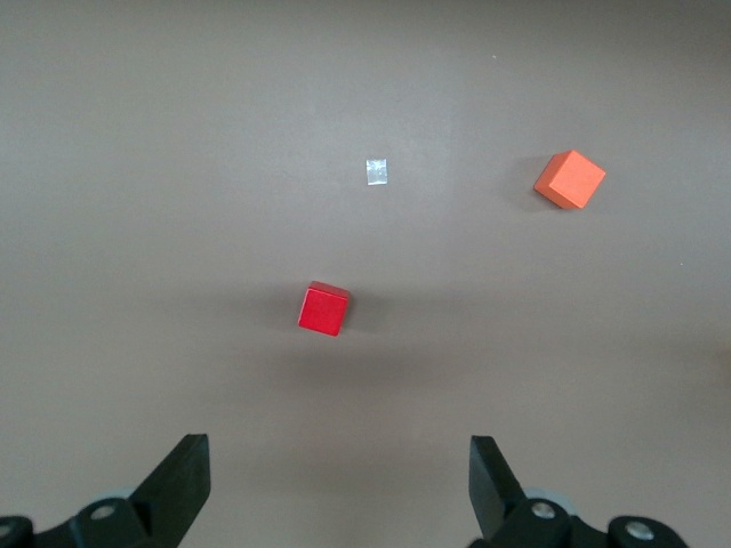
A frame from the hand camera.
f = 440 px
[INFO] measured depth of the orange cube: 50.5 cm
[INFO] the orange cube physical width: 6.3 cm
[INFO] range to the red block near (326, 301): 51.5 cm
